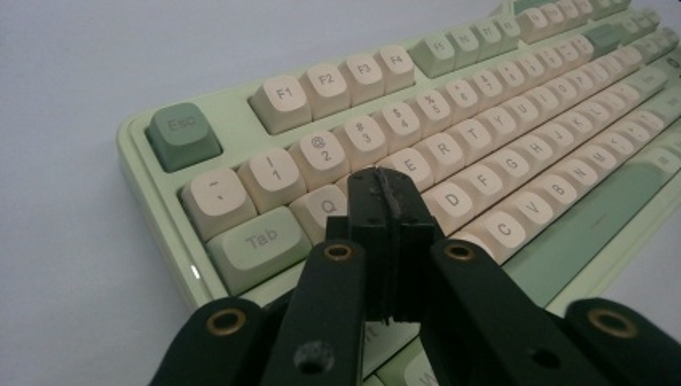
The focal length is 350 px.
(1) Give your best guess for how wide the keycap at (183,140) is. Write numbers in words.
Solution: nineteen millimetres
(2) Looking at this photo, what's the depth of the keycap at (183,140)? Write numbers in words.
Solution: one hundred eight millimetres
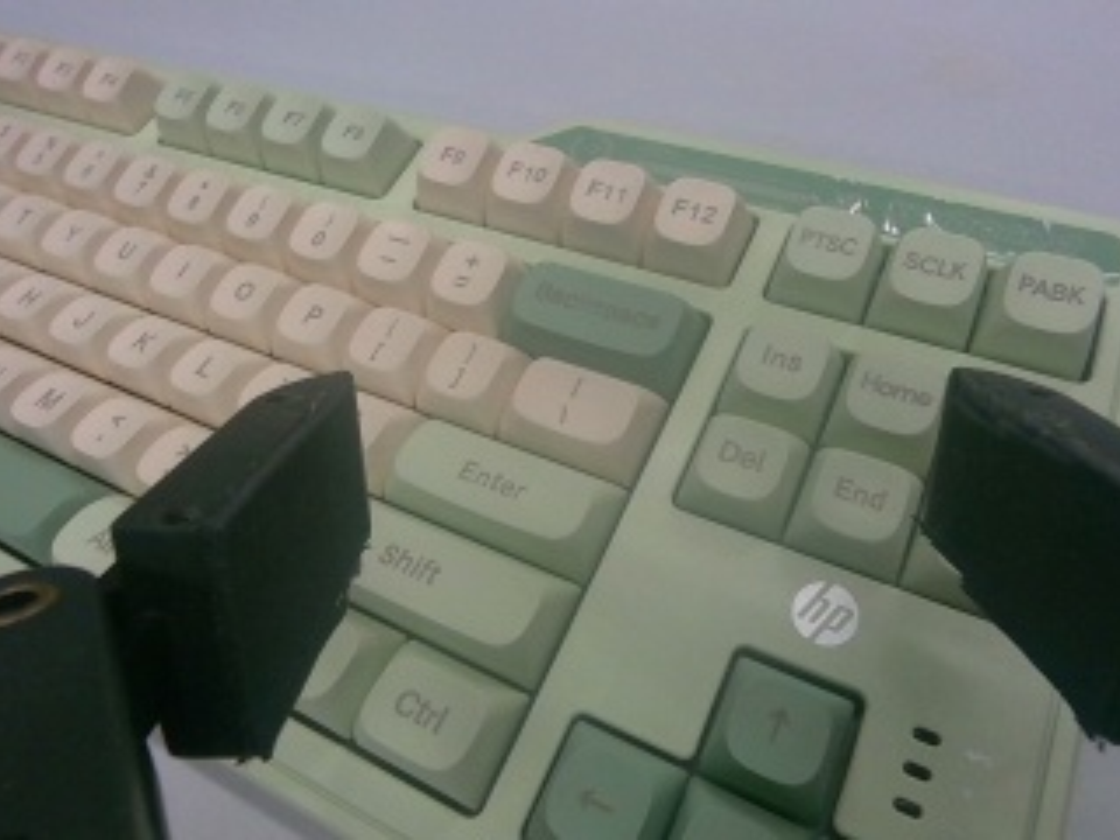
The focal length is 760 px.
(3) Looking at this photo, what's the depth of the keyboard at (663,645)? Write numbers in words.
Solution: one hundred sixteen millimetres
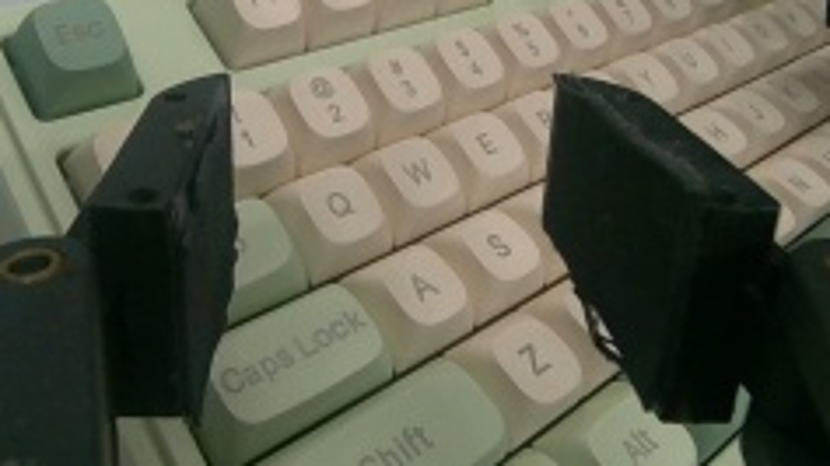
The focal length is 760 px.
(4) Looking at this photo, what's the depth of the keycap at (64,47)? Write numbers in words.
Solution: one hundred twenty-eight millimetres
